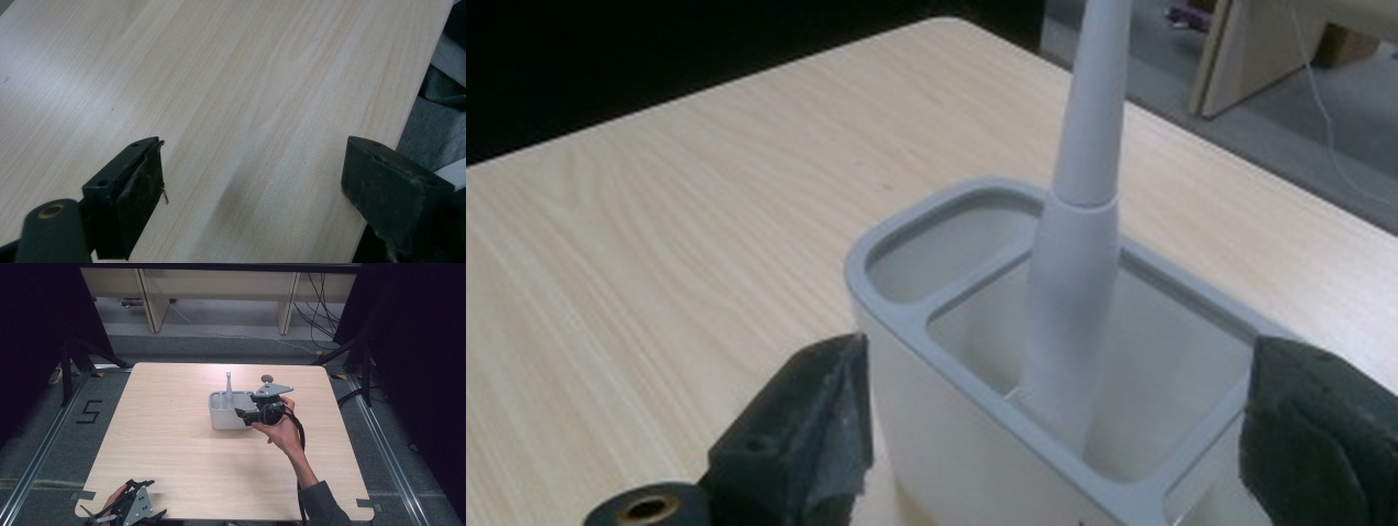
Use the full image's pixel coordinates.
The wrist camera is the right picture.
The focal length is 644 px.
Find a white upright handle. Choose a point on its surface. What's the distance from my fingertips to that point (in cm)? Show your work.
Where the fingertips would meet: pixel (1049, 370), depth ≈ 11.2 cm
White upright handle: pixel (1081, 258), depth ≈ 15.4 cm
Ahead = object depth - fingertip depth = 15.4 - 11.2 = 4.2 cm
Right of the fingertips ≈ 1.1 cm
Down from the fingertips ≈ -2.4 cm
Straight-line distance = sqrt(ahead^2 + right^2 + down^2) = sqrt(4.2^2 + 1.1^2 + (-2.4)^2) = 5.0 cm
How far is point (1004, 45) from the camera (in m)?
0.529
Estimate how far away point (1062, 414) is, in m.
0.194
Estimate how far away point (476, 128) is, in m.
0.559
